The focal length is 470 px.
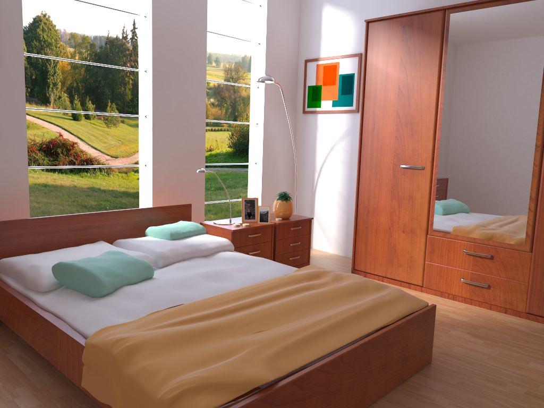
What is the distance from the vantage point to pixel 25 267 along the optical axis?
7.87 feet

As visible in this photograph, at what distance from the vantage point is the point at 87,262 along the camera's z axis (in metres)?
2.31

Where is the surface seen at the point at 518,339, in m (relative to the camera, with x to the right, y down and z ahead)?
(1.38, 0.76, 2.64)

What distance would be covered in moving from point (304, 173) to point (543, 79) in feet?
7.71

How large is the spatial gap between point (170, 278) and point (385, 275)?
1823 millimetres

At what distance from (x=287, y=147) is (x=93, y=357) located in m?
3.29

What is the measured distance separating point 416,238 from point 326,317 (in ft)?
5.56

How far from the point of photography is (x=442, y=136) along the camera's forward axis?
3.24 m

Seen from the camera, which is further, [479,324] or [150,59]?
[150,59]

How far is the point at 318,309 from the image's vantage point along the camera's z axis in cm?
210

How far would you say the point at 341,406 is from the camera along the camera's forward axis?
1.76 meters

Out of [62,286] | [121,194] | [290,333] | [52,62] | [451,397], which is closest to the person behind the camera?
[290,333]

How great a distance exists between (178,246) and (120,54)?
3376 millimetres

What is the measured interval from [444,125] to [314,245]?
1905 millimetres

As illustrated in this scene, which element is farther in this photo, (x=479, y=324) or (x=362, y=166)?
(x=362, y=166)

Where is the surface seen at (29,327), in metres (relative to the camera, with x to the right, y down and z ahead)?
(-1.11, 0.56, 2.15)

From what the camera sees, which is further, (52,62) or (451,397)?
(52,62)

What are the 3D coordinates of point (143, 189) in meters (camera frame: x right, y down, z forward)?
(-1.02, -0.12, 3.71)

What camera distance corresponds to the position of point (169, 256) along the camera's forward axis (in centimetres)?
279

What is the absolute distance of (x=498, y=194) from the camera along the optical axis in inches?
119

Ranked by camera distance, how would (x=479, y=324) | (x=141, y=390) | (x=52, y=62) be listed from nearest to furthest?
(x=141, y=390), (x=479, y=324), (x=52, y=62)

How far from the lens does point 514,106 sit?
2.91 meters

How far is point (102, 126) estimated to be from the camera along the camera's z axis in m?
5.39
